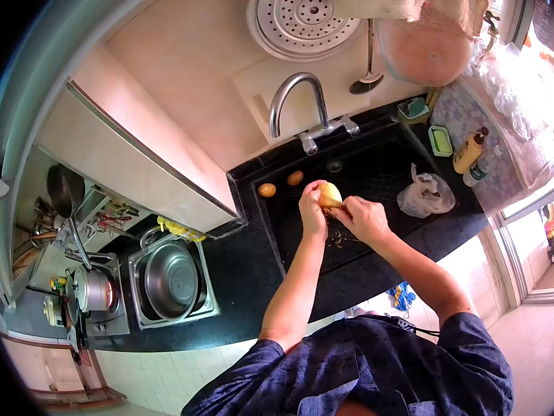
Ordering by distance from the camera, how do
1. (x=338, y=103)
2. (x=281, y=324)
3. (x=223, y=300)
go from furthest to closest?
(x=223, y=300), (x=338, y=103), (x=281, y=324)

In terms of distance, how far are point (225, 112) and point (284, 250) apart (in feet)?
1.66

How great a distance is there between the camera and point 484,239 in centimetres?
92.5

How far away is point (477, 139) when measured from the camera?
0.43m

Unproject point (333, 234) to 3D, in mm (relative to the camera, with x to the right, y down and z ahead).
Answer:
(192, 91, 711)

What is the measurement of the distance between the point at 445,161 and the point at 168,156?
0.91 meters

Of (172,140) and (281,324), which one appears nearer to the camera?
(281,324)

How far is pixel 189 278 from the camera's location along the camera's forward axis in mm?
870

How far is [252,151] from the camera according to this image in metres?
0.71

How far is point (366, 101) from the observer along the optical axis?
22.84 inches

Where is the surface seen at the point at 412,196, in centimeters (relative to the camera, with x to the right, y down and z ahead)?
(44.9, -4.0, 60.1)

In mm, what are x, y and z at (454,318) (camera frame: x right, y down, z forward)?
(289, 188, 224)

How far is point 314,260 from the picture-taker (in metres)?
0.43

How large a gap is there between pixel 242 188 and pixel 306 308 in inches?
21.01

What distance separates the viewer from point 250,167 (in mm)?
781

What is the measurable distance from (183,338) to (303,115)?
0.92 metres

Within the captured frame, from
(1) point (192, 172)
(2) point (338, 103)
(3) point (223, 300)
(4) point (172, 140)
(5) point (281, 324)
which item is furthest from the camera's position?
(3) point (223, 300)

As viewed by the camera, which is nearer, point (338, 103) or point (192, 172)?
point (192, 172)

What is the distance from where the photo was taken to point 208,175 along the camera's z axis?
0.59 m

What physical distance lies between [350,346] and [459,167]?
700mm

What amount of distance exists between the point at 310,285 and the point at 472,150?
677 millimetres

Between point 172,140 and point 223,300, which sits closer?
point 172,140

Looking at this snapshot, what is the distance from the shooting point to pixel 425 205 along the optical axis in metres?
0.56
